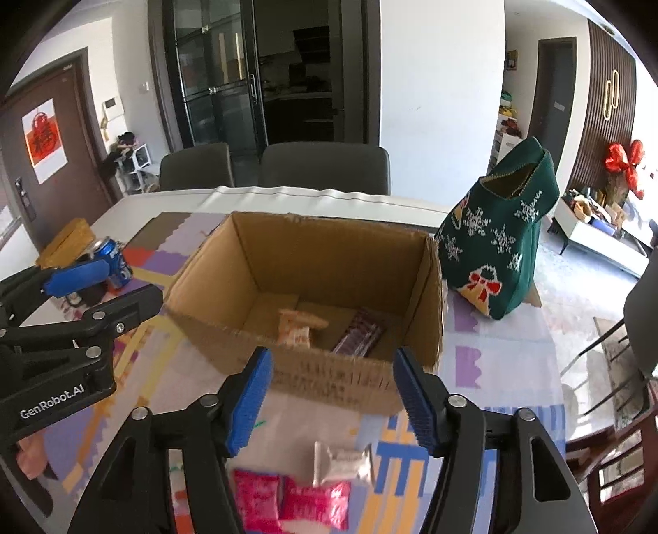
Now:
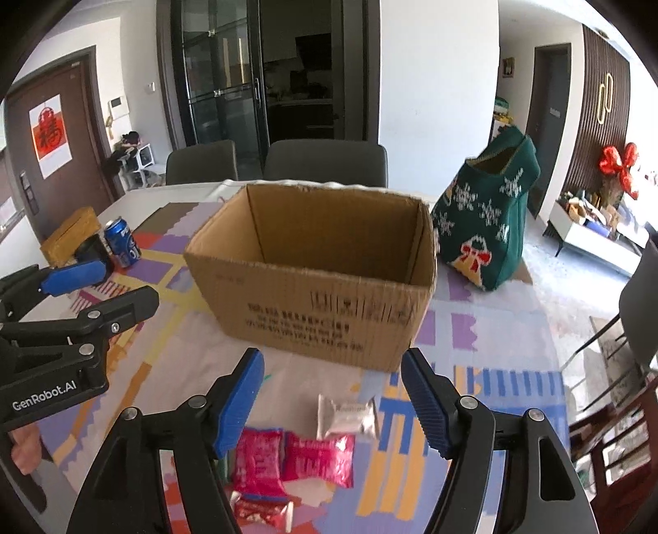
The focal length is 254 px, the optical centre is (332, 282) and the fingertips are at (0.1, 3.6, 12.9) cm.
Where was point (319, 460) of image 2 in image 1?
[315, 507]
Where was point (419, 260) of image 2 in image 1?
[424, 303]
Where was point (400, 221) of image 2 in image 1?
[403, 257]
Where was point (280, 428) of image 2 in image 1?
[278, 472]
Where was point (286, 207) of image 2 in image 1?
[277, 237]
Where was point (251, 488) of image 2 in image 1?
[252, 526]
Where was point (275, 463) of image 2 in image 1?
[274, 505]
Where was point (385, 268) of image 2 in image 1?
[387, 300]
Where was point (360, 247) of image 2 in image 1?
[359, 280]
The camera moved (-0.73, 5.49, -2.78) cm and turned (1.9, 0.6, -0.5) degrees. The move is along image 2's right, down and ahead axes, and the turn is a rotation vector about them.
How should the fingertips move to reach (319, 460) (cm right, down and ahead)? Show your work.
Same point in image 1: (315, 507)
Lens distortion: too large to triangulate
Depth: about 18.9 cm
Right of the camera: about -1.2 cm
Down from the camera: about 16.2 cm
From the fingertips = (right, down, depth) - fingertips = (-1.2, 16.2, 18.9) - (0.1, 3.6, 12.9) = (-1.3, 12.6, 6.0) cm
If I closed now, would that point be between the fingertips? no
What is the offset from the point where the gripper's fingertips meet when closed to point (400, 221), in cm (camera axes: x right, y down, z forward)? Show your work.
Same point in image 1: (403, 257)
Lens distortion: small
Corrected for the turn = (403, 257) rotated by (-1.9, -0.6, 0.5) degrees = (400, 266)
Disparity in y = 266 - 221 = 45 px
Pixels from centre = 266 - 282 = -16 px
Depth = (focal length * move down - pixels from centre * move ahead) / disparity = (254 * 5.49 - (-16) * (-2.78)) / 45 = (1394.46 - 44.48) / 45 = 1349.98 / 45 = 30.0 cm
Right of the camera: about 8.4 cm
Down from the camera: about -7.6 cm
From the fingertips = (right, down, depth) - fingertips = (8.4, -7.6, 30.0) - (0.1, 3.6, 12.9) = (8.3, -11.2, 17.1) cm
If I closed now, would that point be between the fingertips? no
